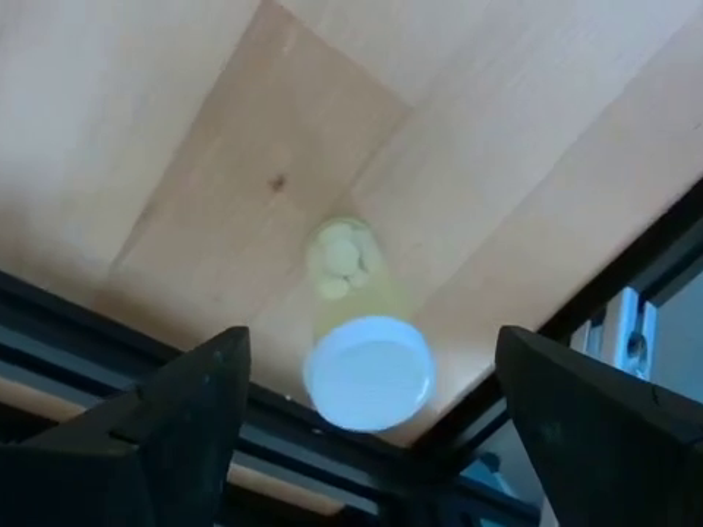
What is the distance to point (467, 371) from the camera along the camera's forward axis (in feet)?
0.618

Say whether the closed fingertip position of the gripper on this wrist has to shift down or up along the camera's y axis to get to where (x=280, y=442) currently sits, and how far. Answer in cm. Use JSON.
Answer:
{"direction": "down", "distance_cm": 4.3}

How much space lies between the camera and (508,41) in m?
0.127

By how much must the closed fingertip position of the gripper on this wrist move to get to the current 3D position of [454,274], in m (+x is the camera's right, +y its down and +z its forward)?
(0.031, -0.017, 0.053)

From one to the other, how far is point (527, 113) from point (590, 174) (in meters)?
0.032

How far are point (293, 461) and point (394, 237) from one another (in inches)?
3.74

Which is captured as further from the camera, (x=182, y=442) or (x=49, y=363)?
(x=49, y=363)

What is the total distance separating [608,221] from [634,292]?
33mm

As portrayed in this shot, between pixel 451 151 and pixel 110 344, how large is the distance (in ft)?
0.390

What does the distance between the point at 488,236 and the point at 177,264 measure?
100mm

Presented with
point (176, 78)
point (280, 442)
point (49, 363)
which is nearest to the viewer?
point (176, 78)

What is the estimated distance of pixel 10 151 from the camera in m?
0.119

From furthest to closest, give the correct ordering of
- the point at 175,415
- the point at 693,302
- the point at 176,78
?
the point at 693,302 → the point at 176,78 → the point at 175,415

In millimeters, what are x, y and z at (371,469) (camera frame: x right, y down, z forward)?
(7, 81, 185)

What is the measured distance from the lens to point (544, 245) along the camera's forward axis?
0.535 feet

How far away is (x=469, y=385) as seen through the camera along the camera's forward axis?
0.192 metres

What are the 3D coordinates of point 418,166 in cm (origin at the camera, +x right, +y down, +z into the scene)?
(1.9, -2.8, 14.1)

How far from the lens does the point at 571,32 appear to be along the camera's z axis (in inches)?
5.05

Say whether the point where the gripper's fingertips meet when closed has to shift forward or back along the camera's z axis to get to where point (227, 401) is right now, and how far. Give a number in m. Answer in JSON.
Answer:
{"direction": "back", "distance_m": 0.022}

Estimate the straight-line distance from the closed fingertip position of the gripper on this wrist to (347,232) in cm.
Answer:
4.8

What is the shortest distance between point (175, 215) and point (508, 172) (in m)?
0.101

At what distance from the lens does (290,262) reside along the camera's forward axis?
150 millimetres

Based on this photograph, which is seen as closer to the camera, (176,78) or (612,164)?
(176,78)

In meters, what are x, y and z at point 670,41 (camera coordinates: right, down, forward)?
(0.087, -0.060, 0.134)

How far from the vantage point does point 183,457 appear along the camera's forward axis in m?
0.068

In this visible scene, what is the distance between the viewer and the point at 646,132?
14.8cm

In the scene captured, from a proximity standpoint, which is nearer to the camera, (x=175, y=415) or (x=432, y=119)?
(x=175, y=415)
